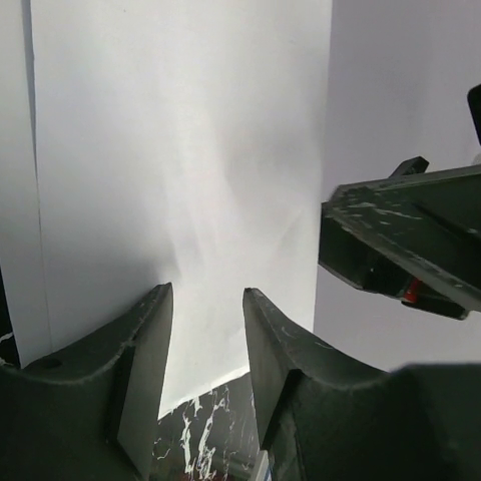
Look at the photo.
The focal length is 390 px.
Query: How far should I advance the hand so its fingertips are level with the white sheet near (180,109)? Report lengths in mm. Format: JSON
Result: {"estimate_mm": 39}
